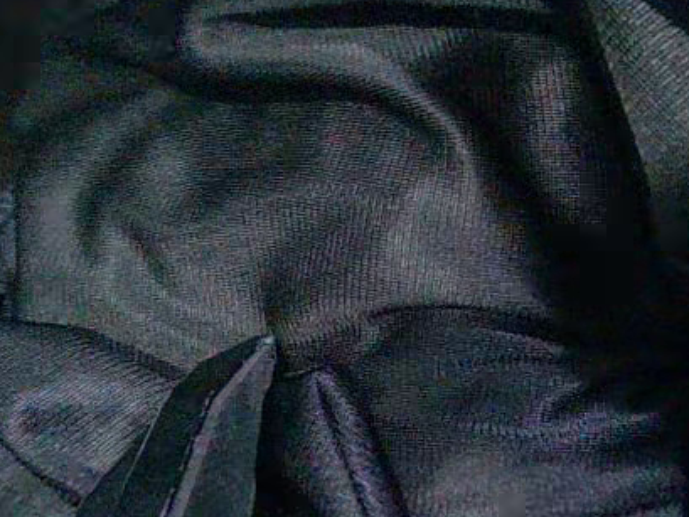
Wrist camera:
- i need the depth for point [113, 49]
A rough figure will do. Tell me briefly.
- 5 in or so.
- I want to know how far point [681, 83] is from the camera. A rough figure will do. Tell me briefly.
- Its depth is about 3 in.
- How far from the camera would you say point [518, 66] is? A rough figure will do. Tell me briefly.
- Maybe 4 in.
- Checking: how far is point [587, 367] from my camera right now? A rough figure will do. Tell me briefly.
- Roughly 4 in.
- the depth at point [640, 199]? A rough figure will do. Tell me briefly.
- About 4 in from the camera.
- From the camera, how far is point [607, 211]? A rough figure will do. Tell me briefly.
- That's 4 in.
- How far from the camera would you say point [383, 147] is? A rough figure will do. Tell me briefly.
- About 4 in from the camera.
